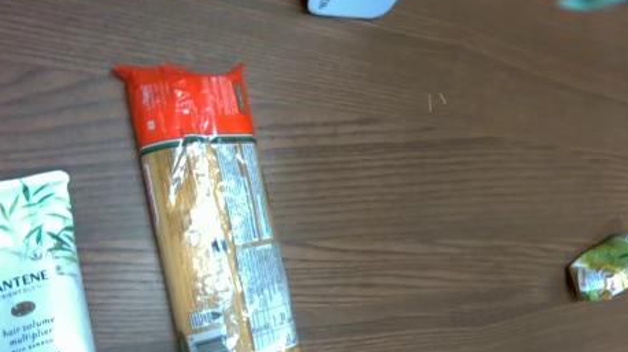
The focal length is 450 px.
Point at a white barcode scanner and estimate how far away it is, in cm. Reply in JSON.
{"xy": [369, 3], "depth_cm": 40.9}
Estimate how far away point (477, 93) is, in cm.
50.2
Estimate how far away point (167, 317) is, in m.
0.32
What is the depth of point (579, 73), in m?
0.60
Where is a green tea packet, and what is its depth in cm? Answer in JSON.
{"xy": [613, 266], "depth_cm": 53.3}
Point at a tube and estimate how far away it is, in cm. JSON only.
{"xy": [0, 222], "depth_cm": 26.7}
